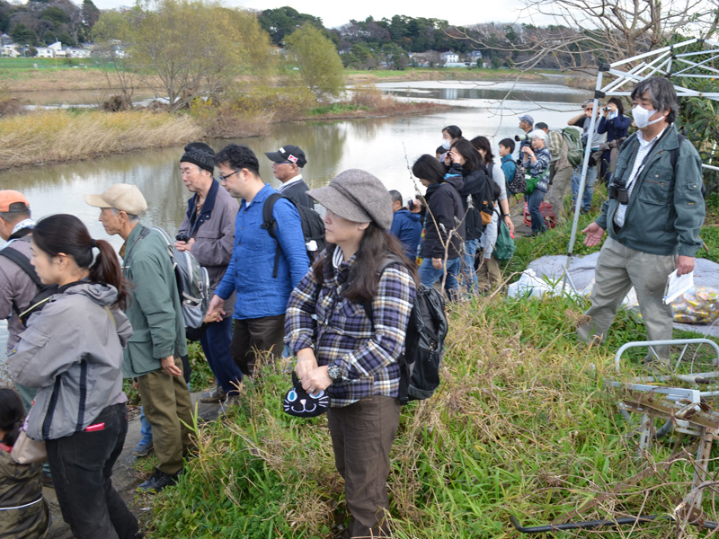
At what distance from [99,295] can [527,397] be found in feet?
6.95

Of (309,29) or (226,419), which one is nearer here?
(226,419)

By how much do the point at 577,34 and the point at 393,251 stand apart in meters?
7.99

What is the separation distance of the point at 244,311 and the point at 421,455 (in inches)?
55.3

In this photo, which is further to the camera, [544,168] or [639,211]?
[544,168]

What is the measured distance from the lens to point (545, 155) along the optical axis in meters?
7.58

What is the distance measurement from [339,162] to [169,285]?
12887 millimetres

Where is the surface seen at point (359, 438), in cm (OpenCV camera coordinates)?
(0, 60, 201)

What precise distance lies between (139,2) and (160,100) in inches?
204

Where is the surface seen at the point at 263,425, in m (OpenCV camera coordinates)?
(-0.53, 0.86, 3.14)

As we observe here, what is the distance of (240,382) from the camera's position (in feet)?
12.2

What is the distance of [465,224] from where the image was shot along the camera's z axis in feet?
16.6

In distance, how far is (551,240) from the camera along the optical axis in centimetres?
696

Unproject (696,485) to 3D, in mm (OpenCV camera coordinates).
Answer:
(1185, 761, 1964)

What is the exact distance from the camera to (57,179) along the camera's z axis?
14.2 m

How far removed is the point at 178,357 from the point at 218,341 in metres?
0.68

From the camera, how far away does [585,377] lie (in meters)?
3.11

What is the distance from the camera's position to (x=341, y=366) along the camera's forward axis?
6.09ft

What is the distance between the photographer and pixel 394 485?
2.46 metres

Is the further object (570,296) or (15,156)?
(15,156)

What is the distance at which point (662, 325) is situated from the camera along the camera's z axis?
346 cm

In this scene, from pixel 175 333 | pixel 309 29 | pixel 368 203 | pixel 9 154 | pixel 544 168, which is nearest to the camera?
pixel 368 203

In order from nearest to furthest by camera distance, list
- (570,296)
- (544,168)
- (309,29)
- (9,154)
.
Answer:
(570,296) → (544,168) → (9,154) → (309,29)
